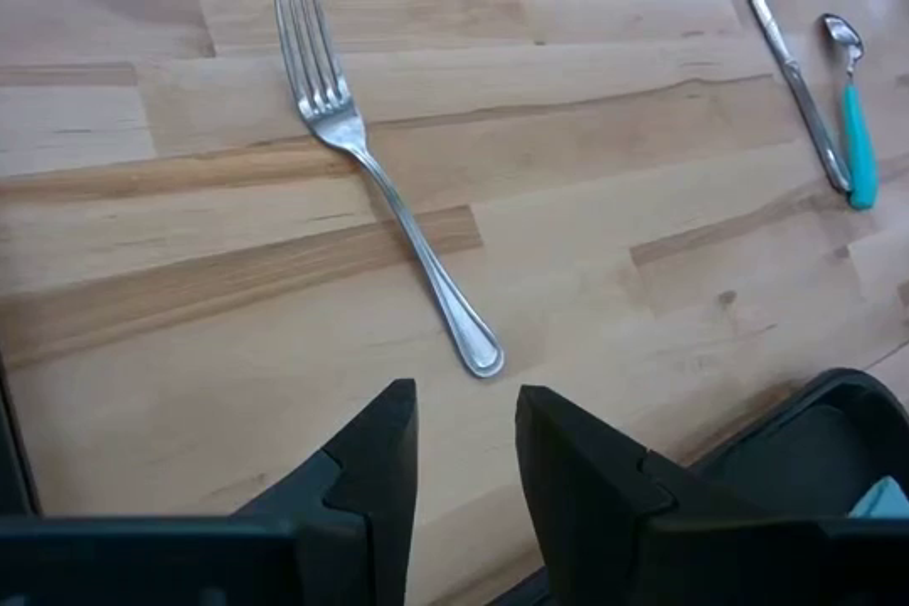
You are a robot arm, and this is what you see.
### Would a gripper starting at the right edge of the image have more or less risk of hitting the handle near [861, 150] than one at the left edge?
more

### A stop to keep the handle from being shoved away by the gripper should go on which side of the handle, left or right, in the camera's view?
right

